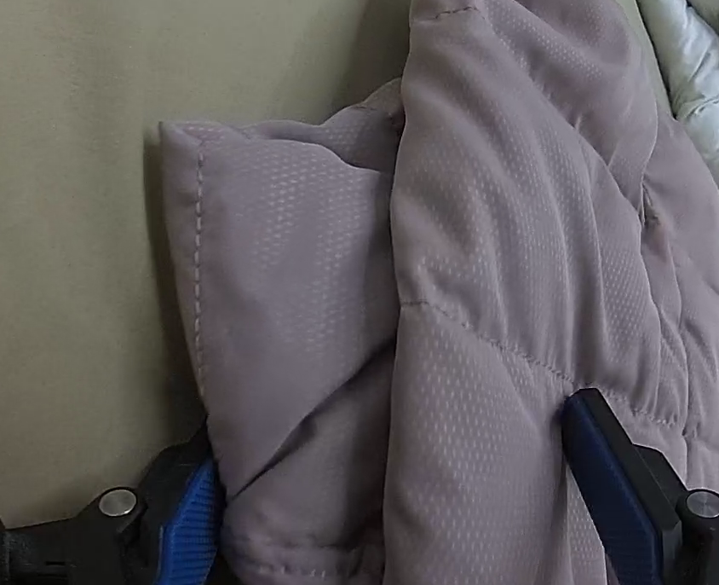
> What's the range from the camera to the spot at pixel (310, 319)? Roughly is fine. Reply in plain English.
That's 10 cm.
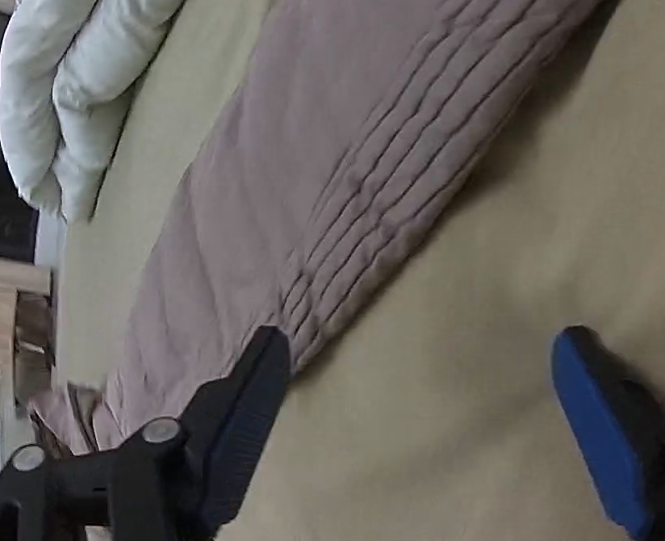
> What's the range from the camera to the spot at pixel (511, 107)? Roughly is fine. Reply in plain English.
That's 11 cm.
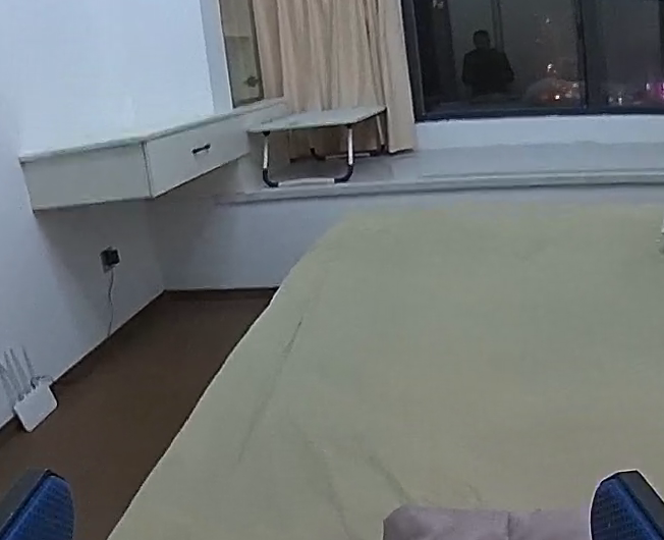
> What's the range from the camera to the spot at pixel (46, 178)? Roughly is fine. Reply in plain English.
That's 183 cm.
